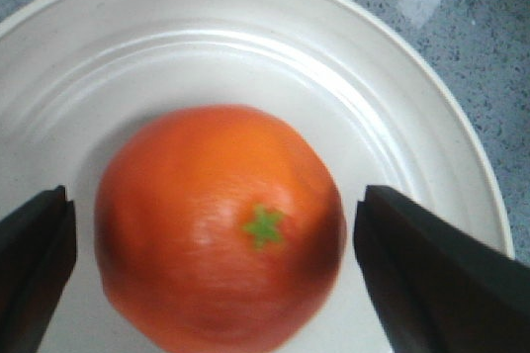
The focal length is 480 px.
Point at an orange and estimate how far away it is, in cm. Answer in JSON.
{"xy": [218, 230], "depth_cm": 11.1}
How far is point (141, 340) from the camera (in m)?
0.16
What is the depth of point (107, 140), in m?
0.17
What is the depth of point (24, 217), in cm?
9.2
